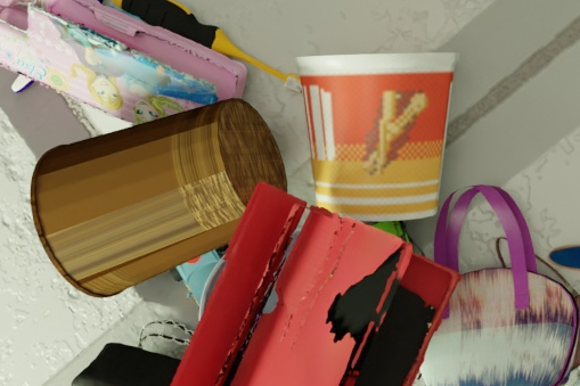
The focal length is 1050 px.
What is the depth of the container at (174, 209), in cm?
83.7
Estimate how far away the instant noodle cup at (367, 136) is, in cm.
81.2
